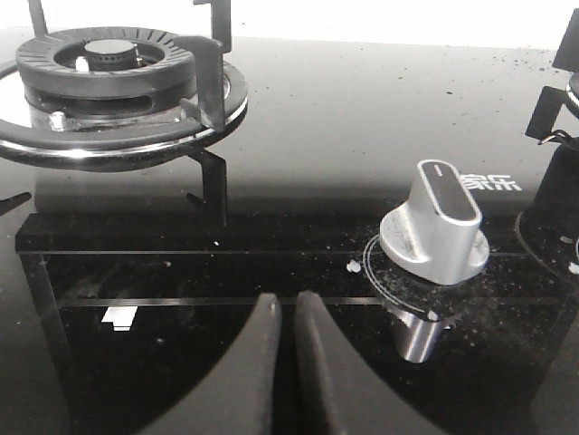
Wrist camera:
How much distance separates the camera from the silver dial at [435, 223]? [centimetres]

16.4 centimetres

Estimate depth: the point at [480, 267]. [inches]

6.9 inches

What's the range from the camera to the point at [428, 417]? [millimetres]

138 millimetres

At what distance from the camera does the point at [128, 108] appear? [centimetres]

28.5 centimetres

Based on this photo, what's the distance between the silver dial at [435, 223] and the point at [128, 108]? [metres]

0.209 metres

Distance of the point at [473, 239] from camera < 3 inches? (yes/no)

no

